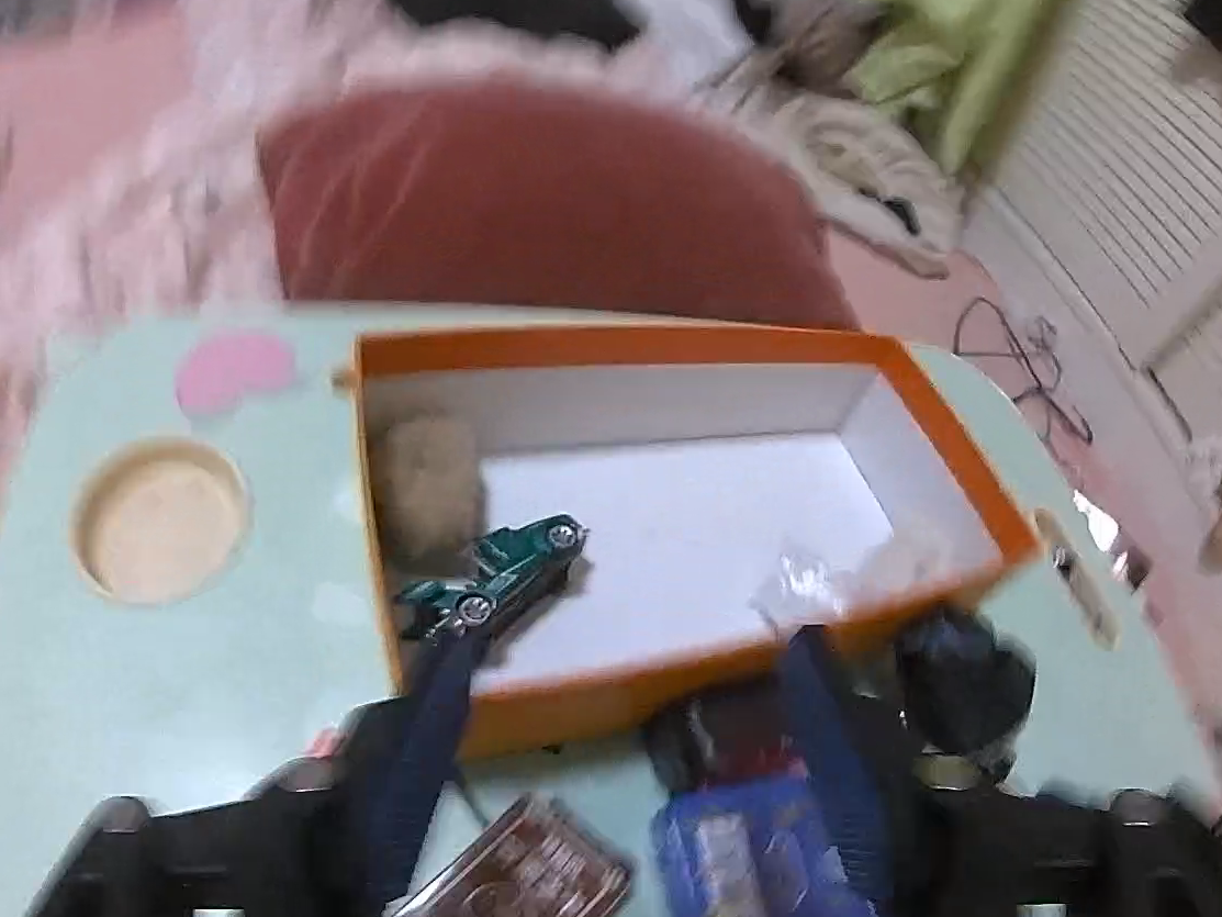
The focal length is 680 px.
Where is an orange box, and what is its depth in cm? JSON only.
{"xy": [706, 450], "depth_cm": 30.7}
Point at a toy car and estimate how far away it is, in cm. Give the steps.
Pixel: (523, 565)
Edges: (471, 548), (518, 619)
Span in the image = √((518 − 471)² + (619 − 548)²) = 85 px
Actual span ≈ 2.9 cm
Distance = focal length × actual span ÷ span in the image = 680 × 2.9 ÷ 85 = 23.2 cm
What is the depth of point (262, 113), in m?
0.510
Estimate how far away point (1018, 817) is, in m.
0.066
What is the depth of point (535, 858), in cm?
16.8
